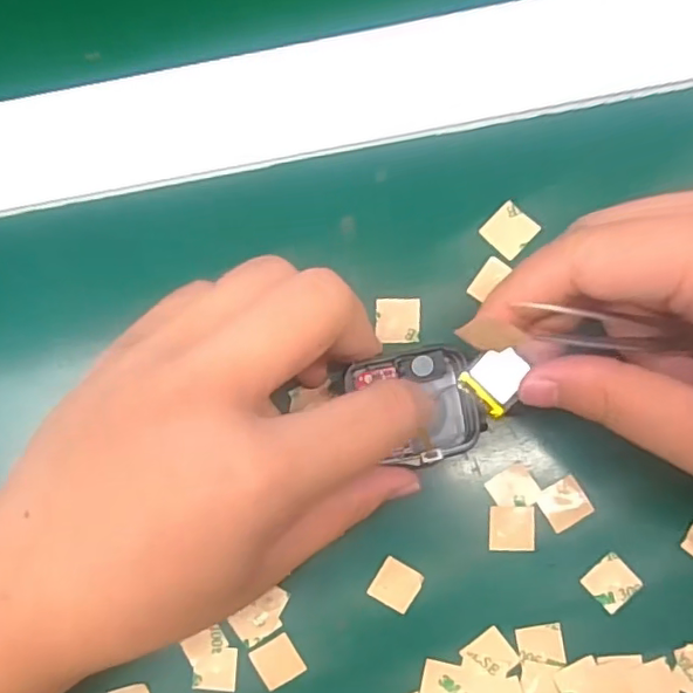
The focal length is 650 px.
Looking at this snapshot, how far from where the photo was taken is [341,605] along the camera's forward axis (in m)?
0.210

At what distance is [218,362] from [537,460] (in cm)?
12.1

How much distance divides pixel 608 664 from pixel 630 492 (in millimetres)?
59

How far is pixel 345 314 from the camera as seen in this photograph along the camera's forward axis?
0.582ft

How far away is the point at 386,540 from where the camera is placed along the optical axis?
21.6 cm

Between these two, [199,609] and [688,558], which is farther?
[688,558]

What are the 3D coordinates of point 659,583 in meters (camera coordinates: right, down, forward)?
(0.106, 0.082, 0.214)

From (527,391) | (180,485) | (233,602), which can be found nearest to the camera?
(180,485)

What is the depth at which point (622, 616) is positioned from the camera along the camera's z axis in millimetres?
211

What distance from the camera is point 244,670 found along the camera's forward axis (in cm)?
20.6

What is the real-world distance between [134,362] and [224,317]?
0.027 meters

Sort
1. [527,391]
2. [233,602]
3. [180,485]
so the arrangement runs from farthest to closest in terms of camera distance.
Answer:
[527,391], [233,602], [180,485]

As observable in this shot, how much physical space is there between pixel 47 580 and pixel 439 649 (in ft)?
0.421

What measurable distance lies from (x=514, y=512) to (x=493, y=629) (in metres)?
0.041

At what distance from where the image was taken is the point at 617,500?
8.69 inches

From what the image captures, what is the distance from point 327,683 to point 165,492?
0.105 metres

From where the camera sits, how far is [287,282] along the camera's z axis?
6.87 inches

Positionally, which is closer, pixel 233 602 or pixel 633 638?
pixel 233 602

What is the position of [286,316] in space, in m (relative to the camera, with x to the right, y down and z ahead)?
(-0.016, -0.006, 0.168)

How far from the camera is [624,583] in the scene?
0.701 ft

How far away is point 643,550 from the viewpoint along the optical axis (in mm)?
217

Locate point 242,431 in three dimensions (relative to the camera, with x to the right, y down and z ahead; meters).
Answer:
(-0.025, 0.021, 0.152)

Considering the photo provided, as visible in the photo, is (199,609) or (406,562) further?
(406,562)
